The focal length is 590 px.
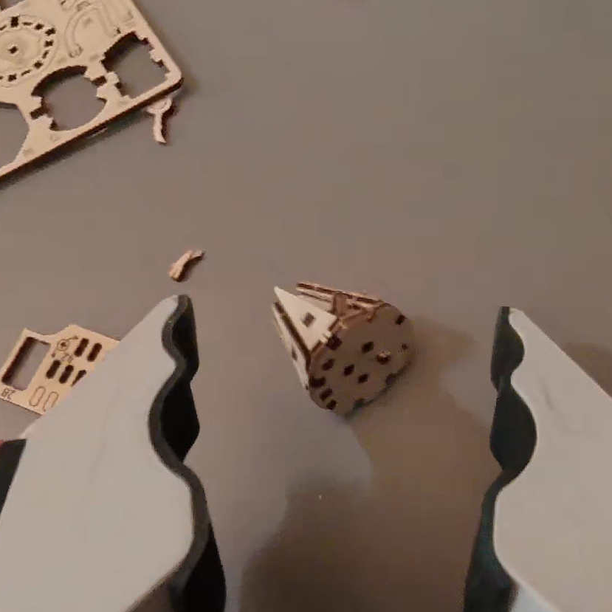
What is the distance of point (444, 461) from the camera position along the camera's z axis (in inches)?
6.26

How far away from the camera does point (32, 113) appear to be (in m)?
0.227

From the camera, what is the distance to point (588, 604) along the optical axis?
62 millimetres

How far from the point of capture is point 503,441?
4.10 inches

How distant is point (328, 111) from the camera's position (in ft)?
0.709

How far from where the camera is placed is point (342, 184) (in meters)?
0.203

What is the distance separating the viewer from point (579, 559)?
0.067 meters

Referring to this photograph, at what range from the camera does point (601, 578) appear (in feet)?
0.211

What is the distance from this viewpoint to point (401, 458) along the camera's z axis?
0.529 feet
